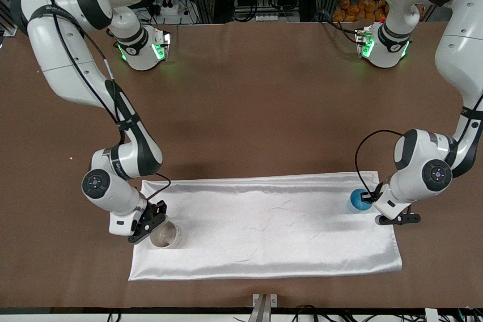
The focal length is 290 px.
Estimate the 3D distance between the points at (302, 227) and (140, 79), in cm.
91.1
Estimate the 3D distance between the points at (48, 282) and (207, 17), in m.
1.845
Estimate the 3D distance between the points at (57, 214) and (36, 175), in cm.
18.8
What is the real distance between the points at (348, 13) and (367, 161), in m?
1.494
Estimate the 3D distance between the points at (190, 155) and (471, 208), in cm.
104.4
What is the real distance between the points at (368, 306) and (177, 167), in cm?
81.9
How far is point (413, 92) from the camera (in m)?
1.207
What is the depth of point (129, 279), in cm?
97.5
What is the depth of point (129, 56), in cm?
121.5
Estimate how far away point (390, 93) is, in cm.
120.7
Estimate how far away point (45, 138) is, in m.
1.179
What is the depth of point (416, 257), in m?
0.988
